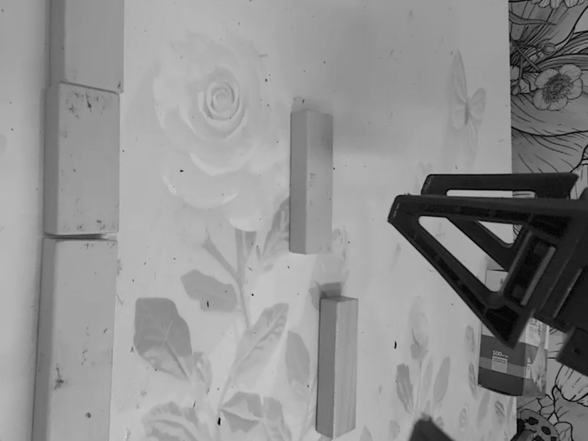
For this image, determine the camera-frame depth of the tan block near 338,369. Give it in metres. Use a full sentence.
The distance from the camera to the tan block near 338,369 comes out to 0.323 metres.
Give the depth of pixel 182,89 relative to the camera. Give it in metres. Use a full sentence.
The distance from the camera to pixel 182,89 is 0.221 metres.
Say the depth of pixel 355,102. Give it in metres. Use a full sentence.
The photo places pixel 355,102 at a depth of 0.360 metres.
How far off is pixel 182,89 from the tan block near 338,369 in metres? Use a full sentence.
The distance separating the tan block near 338,369 and pixel 182,89 is roughly 0.208 metres.
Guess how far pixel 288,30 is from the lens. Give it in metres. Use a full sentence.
Measured from the camera, pixel 288,30 is 0.293 metres away.
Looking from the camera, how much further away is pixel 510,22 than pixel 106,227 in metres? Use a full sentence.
Measured from the camera, pixel 510,22 sits behind pixel 106,227 by 0.584 metres.
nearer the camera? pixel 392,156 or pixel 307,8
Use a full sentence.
In this photo, of pixel 392,156 and pixel 307,8, the one closer to the camera is pixel 307,8.
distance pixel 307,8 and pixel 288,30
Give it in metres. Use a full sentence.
The real-world distance between pixel 307,8 and pixel 288,30 is approximately 0.030 metres.
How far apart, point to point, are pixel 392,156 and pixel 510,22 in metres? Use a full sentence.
The straight-line distance between pixel 392,156 and pixel 510,22 is 0.491 metres.
